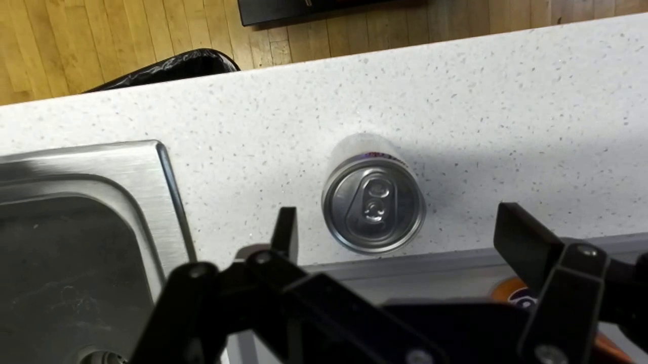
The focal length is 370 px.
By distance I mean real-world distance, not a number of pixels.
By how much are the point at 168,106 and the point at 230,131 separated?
1.99 inches

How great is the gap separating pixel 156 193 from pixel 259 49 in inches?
33.86

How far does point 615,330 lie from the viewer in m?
0.32

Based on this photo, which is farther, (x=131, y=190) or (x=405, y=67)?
(x=131, y=190)

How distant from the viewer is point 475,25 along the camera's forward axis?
103.0cm

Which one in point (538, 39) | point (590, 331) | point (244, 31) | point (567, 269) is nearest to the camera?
point (590, 331)

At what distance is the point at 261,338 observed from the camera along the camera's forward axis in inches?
4.53

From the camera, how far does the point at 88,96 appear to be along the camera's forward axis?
28.7 cm

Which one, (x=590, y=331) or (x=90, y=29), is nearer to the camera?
(x=590, y=331)

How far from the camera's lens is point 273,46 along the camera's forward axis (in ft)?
3.48

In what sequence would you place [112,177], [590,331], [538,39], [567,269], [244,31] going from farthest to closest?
[244,31] > [112,177] > [538,39] > [567,269] > [590,331]

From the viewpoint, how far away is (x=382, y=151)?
0.757 feet

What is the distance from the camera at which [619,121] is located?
278 mm

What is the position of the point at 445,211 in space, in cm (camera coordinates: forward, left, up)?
(29.9, -9.5, -2.3)

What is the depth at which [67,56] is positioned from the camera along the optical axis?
110.5cm

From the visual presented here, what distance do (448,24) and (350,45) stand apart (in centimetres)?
27.7

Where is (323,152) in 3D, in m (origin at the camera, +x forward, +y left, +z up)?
(0.291, 0.003, 0.023)

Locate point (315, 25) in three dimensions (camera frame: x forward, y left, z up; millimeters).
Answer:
(1044, 33, 444)

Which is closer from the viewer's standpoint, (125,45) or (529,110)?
(529,110)

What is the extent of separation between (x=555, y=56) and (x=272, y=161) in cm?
22.3

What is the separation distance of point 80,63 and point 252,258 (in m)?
1.28

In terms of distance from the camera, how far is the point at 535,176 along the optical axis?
0.29 meters

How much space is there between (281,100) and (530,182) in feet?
0.67
